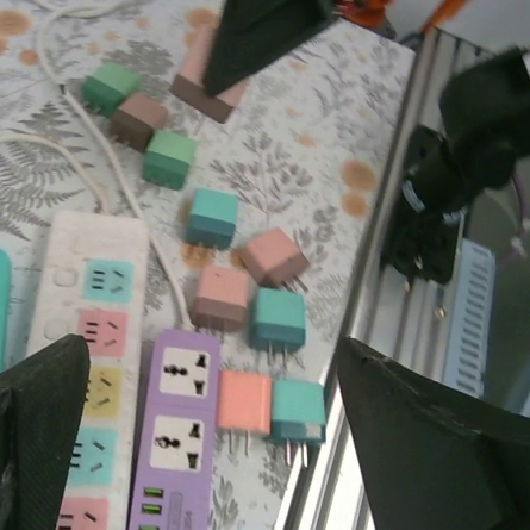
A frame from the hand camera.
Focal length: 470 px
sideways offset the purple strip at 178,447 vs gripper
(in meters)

Left by 0.021 m

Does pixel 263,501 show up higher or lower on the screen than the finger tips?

Lower

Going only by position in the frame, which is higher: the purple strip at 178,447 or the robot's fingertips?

The robot's fingertips

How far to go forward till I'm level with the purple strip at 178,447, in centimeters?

3.7 cm

